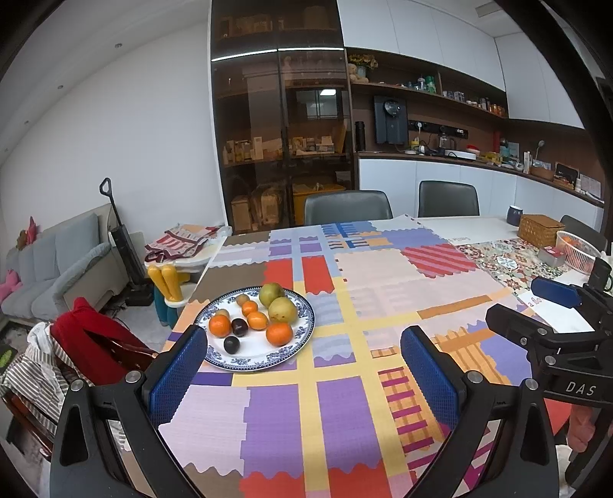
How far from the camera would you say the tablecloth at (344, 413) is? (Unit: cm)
24.0 centimetres
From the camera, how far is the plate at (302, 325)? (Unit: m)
0.382 metres
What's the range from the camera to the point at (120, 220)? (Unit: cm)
151.2 centimetres
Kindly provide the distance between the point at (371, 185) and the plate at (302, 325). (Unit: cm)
116.6 centimetres
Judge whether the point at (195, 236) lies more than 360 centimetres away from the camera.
no
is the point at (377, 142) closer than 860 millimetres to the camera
no
